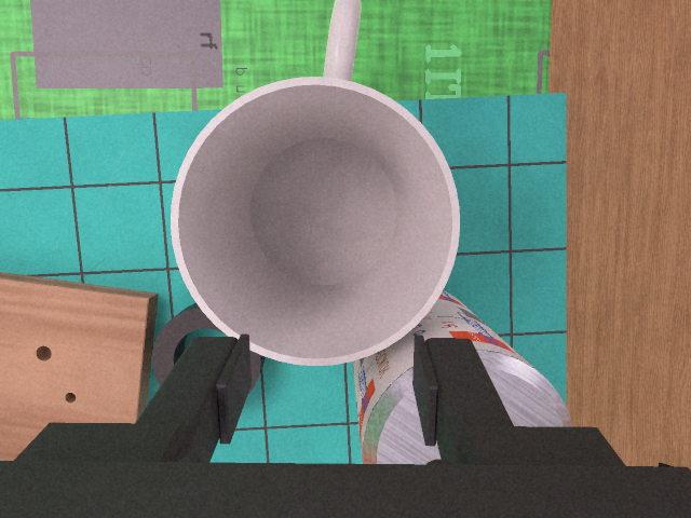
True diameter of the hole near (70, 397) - 0.2 in
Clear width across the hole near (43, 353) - 0.3 in
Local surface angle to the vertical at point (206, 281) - 2 deg
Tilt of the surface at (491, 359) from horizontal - 45 deg
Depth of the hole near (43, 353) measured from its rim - 0.3 in
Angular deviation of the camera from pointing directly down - 7 deg
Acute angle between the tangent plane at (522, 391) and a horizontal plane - 0 deg
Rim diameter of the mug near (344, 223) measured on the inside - 3.4 in
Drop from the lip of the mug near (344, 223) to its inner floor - 4.0 in
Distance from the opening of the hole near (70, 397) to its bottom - 0.3 in
